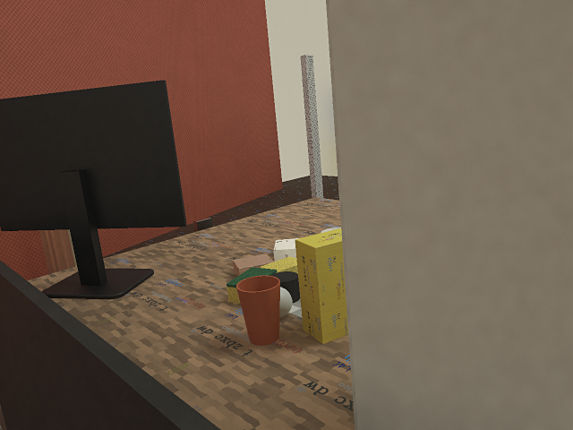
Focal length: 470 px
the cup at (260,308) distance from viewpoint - 0.750 m.
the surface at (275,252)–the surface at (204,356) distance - 0.428 m.
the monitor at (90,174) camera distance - 1.059 m.
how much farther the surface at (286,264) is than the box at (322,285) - 0.313 m.
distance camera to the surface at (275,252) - 1.150 m.
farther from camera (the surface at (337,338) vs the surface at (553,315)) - The surface at (337,338).
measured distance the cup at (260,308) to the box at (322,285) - 0.106 m.
